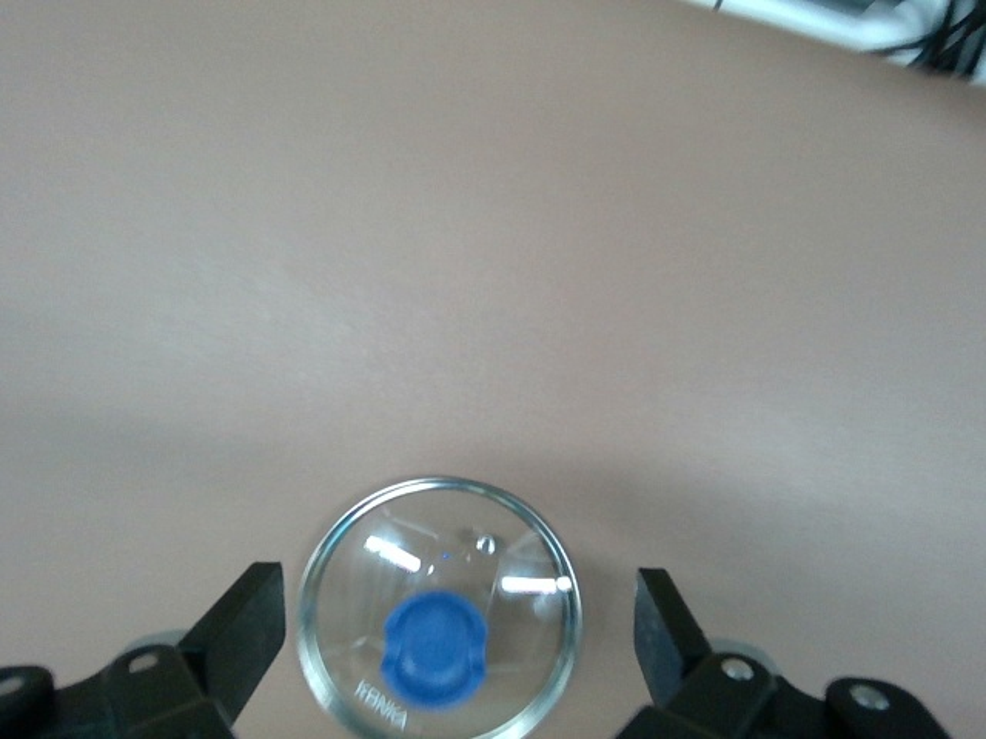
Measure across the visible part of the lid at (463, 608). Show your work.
Physical span ≈ 16.9 cm
Edge pixels: (301, 608), (580, 608)
Span in pixels = 580 - 301 = 279 px
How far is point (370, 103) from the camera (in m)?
0.381
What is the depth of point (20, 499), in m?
0.358
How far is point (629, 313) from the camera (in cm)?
38.0
